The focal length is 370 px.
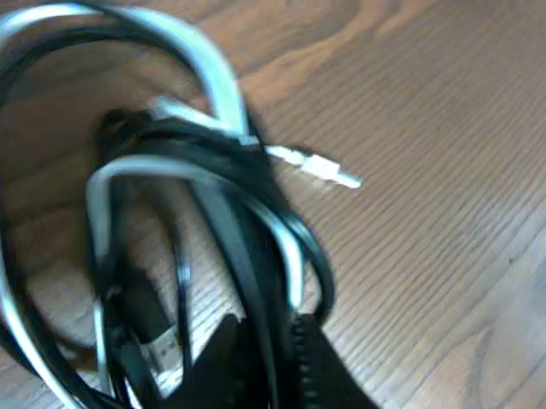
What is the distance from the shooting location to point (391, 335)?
19.4 centimetres

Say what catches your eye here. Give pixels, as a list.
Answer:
- white cable (212, 61)

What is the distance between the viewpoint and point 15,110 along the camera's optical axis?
0.427 feet

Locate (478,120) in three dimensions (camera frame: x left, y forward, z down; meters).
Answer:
(-0.126, 0.227, -0.051)

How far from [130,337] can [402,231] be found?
0.142 m

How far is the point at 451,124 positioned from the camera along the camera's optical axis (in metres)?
0.217

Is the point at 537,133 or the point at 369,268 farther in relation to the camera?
the point at 537,133

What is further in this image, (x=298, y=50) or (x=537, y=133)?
(x=537, y=133)

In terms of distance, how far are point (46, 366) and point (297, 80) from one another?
0.512 ft

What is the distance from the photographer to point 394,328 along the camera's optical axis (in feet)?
0.639

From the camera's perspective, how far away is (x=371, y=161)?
0.193m

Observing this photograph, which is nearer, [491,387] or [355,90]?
[355,90]

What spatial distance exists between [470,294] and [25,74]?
24.5cm

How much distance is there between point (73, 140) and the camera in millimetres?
137

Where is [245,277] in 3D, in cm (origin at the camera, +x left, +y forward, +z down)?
(0.6, 8.0, 1.6)

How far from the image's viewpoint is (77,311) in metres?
0.136

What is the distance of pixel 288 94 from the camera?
17.5cm

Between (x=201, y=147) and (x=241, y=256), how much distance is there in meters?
0.028
